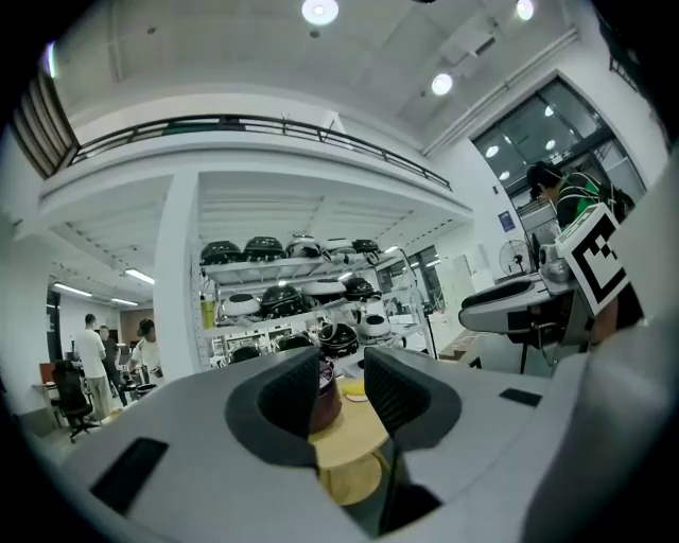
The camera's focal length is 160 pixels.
* **Distance (the cooker located at (329, 397), the surface at (395, 196)):** 2.18 m.
* **Euclidean the surface at (451, 182)–the surface at (337, 122):** 3.42 m.
* **nearer to lens (the surface at (430, 283) / the cooker located at (329, 397)):** The cooker located at (329, 397).
